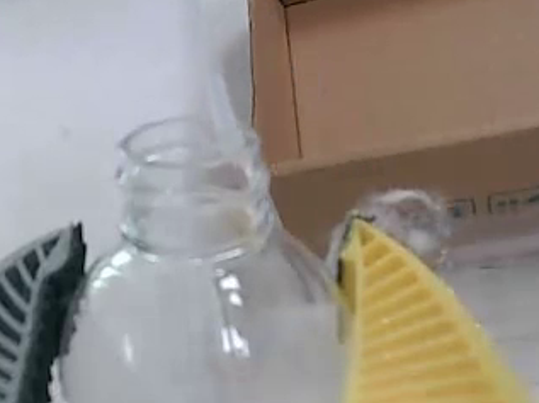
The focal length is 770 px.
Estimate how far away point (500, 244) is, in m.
0.234
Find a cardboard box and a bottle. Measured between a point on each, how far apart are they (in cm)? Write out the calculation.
Cardboard box: at (473, 11), depth ≈ 31.7 cm
Bottle: at (201, 354), depth ≈ 10.6 cm
Difference in the image plane ≈ 14.4 cm
Depth difference = 31.7 - 10.6 = 21.1 cm
Total distance = √(difference in the image plane² + depth difference²) = √(14.4² + 21.1²) = 25.5 cm
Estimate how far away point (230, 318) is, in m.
0.106
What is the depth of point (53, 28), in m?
0.422
